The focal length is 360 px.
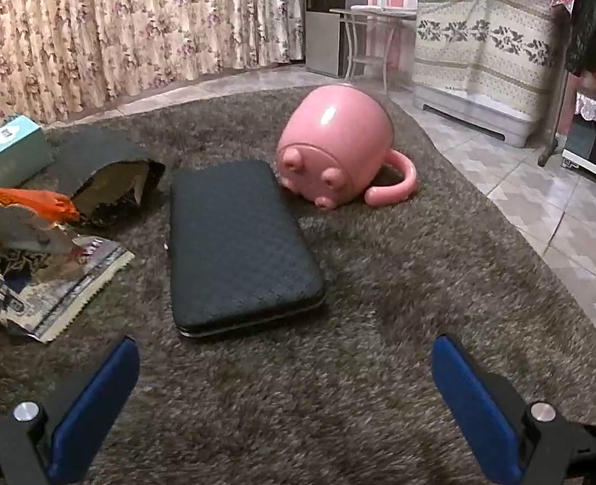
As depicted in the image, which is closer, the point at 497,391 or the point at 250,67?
the point at 497,391

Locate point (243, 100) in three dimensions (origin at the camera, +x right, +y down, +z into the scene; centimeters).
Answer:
(-6.1, -16.3, 39.2)

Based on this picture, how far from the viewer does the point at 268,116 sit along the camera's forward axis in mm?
364

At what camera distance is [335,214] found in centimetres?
24.5

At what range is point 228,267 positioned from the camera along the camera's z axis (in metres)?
0.190

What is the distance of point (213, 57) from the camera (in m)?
2.345

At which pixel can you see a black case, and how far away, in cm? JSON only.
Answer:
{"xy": [237, 244], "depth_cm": 20.3}

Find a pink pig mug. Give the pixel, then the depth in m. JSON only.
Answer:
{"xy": [334, 149], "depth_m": 0.228}

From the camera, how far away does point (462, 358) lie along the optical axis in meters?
0.094

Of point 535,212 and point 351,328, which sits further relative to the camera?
point 535,212

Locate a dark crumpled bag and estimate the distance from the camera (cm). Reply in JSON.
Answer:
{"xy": [110, 184], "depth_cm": 23.7}

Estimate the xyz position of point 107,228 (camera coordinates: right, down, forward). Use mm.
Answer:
(-140, -10, 242)

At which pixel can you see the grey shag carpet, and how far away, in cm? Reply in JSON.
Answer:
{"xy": [400, 314], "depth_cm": 18.3}

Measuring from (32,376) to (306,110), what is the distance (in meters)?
0.240

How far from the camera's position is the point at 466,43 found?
4.977 feet

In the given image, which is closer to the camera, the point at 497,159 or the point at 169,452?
the point at 169,452

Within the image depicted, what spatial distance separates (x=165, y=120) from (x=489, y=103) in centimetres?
176.5

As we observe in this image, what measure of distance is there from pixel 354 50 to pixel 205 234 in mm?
2570

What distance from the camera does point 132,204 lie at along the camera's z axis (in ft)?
0.844

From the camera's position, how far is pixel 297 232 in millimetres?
211

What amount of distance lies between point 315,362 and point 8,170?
1.113 ft
